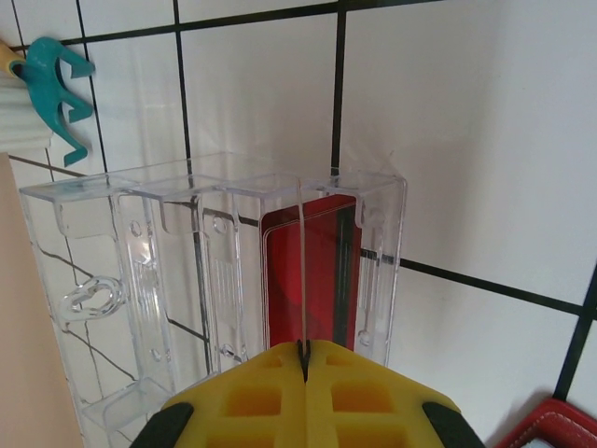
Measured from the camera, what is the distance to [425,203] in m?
0.144

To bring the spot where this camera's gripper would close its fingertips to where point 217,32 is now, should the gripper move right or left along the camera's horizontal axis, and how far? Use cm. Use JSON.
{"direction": "left", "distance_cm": 4.2}

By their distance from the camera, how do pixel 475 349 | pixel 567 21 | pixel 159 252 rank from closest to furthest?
pixel 567 21 → pixel 475 349 → pixel 159 252

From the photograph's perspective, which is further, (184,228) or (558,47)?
(184,228)

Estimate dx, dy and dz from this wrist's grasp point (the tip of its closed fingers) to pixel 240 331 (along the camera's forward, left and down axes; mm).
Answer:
(144, 39, 32)

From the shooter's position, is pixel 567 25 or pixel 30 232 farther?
pixel 30 232

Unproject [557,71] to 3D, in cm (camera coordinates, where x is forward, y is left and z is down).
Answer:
(11.0, -7.8, -4.7)

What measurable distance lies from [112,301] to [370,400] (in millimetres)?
317

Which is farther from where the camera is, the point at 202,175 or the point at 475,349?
the point at 202,175

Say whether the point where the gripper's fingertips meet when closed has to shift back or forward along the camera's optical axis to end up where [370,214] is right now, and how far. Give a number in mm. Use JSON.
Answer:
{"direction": "forward", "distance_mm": 64}

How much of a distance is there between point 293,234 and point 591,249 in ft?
0.318

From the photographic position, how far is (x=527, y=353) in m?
0.137

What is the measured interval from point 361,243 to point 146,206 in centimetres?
16.4

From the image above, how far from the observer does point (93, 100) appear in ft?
0.864

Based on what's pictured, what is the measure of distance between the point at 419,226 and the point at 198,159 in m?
0.132

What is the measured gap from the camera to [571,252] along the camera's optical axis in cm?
12.0

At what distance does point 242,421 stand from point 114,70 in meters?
0.251

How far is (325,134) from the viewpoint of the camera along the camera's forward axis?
162 mm

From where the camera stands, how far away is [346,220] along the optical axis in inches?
6.03

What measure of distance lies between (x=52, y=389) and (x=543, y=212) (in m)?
0.620

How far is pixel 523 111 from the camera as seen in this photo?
4.62 inches

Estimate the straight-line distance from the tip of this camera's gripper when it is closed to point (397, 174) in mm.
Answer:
87

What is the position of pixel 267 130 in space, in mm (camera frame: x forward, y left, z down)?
(180, 15, -48)

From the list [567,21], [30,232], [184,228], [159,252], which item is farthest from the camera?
[30,232]

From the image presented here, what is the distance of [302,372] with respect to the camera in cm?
7.4

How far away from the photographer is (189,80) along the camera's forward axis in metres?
0.201

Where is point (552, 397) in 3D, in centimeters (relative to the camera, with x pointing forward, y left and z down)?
(13.7, -9.5, 6.3)
